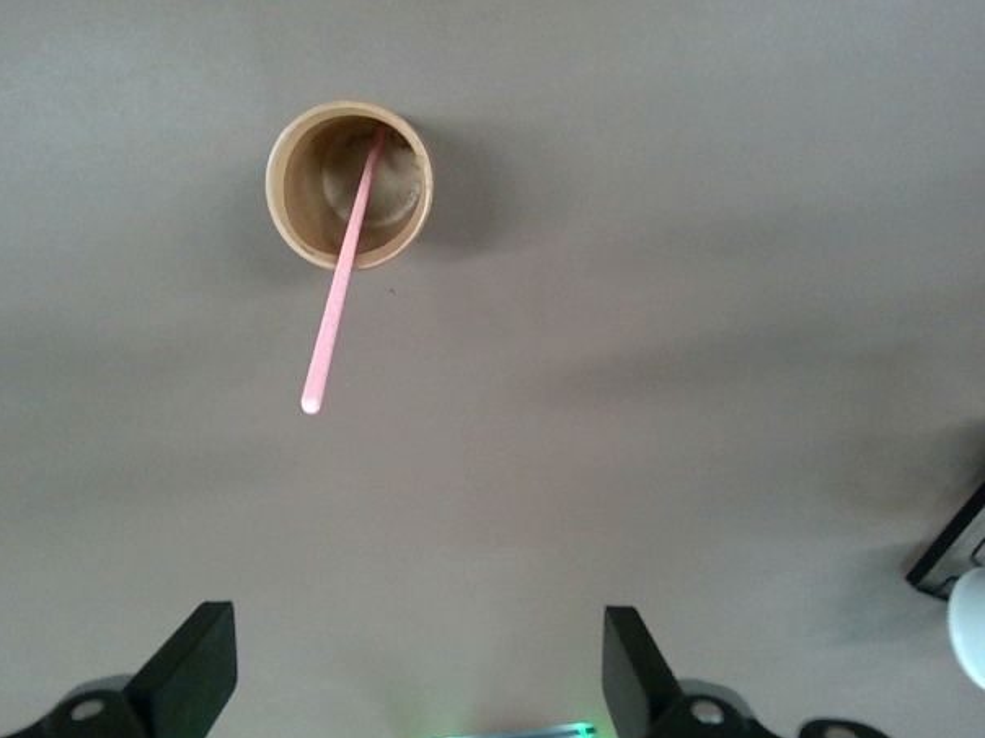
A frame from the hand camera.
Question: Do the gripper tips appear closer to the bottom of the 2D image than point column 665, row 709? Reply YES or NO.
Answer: NO

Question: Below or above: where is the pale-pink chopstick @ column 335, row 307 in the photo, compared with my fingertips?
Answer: above

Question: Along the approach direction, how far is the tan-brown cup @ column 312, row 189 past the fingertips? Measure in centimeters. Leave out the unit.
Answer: 23.9

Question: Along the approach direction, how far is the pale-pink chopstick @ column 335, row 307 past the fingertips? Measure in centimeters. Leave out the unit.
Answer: 14.4

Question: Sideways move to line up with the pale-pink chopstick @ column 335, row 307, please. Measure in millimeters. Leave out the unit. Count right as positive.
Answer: -50

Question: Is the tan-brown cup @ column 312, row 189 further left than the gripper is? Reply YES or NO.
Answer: YES

